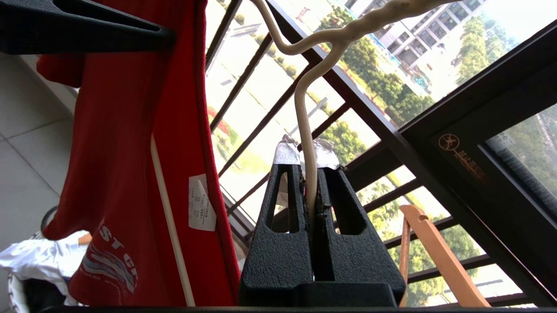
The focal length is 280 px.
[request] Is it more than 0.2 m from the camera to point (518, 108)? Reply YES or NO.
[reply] YES
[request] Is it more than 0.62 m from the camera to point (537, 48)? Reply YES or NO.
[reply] NO
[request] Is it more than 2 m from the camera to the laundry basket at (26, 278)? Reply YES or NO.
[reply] NO
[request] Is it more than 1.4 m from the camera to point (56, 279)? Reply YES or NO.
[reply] NO
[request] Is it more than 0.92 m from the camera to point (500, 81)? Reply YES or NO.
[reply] NO
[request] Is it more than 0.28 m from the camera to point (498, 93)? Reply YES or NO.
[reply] YES
